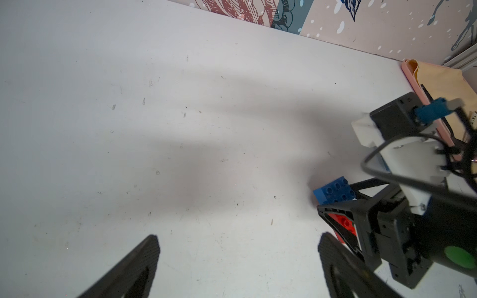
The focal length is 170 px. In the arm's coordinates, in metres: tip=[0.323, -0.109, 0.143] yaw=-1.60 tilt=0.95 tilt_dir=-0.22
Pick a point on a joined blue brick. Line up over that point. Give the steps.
Joined blue brick: pixel (337, 191)
Where the gripper would land: (210, 236)
Offset right in the image ≈ 0.173 m
Offset up in the image ≈ 0.053 m
Image right, in the arm's axes = (cos(yaw), sin(yaw)) = (cos(-1.60), sin(-1.60)) = (-0.029, -1.000)
Image up, in the arm's axes = (-sin(yaw), cos(yaw)) = (1.000, -0.029)
Move = offset right × image right + offset up × image up = 0.173 × (-0.029, -1.000) + 0.053 × (1.000, -0.029) = (0.048, -0.175) m
New position = tip + move = (0.323, -0.109) + (0.048, -0.175) = (0.371, -0.284) m
Length of the move = √(0.048² + (-0.175)²) = 0.181 m
Lined up to begin with (within 0.02 m)? 0.181 ≥ 0.02, so no
